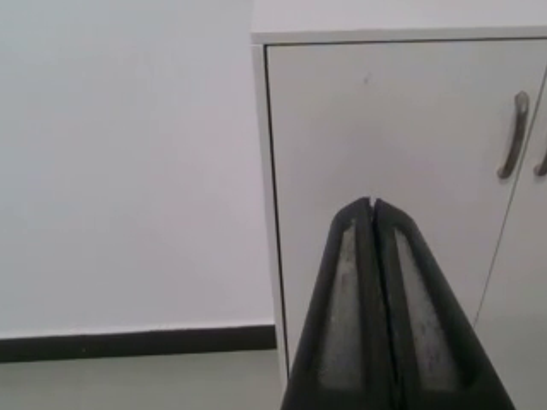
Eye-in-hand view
1. So how far away from us is the spot at (402, 117) in this picture? Tell me briefly.
Estimated at 51.3 centimeters.
2. Give the depth of the spot at (175, 342) relative to the camera. Answer in a sentence.
That's 115.3 centimeters.
3. Where along the depth axis is the spot at (477, 207), counting from the camera? Tell me briefly.
Roughly 58.9 centimeters.
4. What's the z-distance of the spot at (137, 286) from the camera? Tell me briefly.
106.4 centimeters or so.
